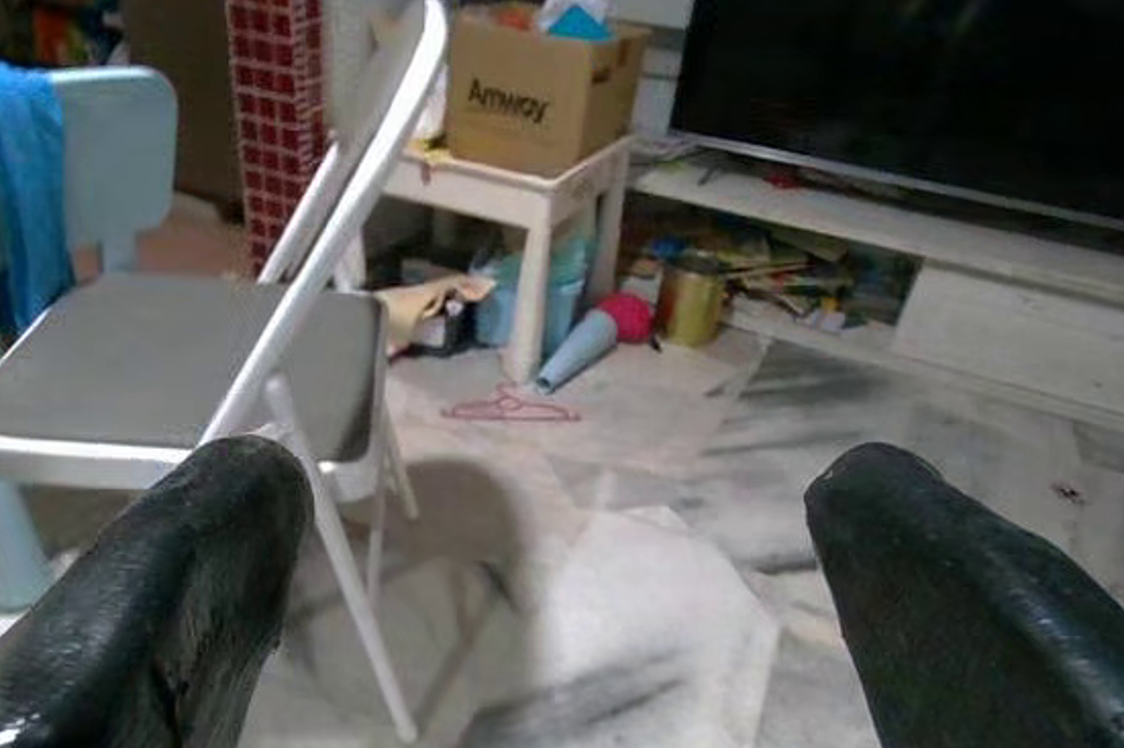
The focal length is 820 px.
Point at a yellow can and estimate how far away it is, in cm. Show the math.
Location: (690, 298)
Opposite edges: (658, 295), (723, 304)
Span in the image = √((723 − 658)² + (304 − 295)²) = 66 px
Actual span ≈ 14.0 cm
Distance = focal length × actual span / span in the image = 820 × 14.0 / 66 = 173.9 cm
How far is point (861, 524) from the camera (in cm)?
8.8
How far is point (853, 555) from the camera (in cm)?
9.0
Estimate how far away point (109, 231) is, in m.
0.951
